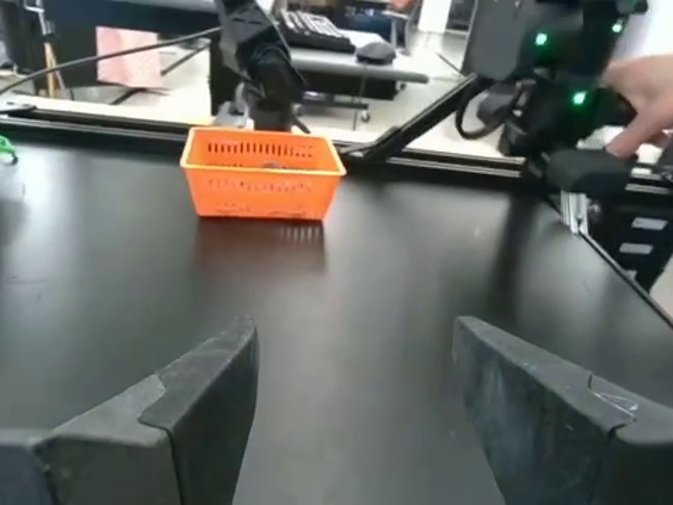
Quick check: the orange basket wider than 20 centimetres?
No.
